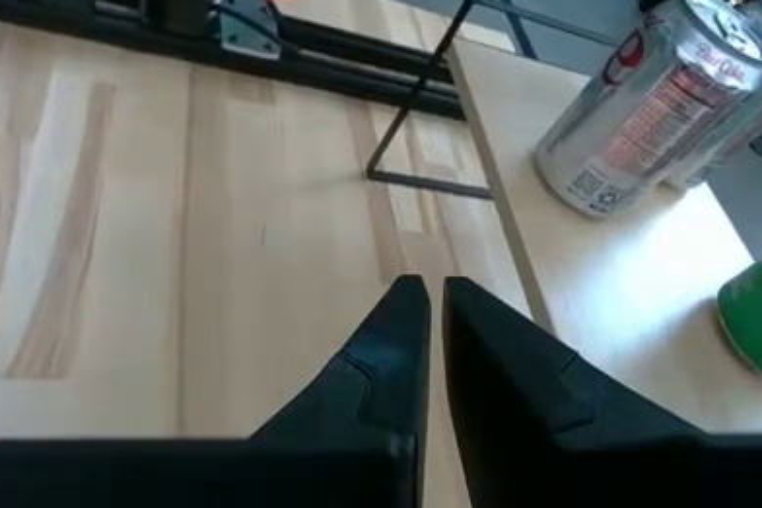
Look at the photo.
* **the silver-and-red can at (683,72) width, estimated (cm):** 6.4
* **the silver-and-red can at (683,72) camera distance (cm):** 30.3
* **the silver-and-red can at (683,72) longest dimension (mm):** 131
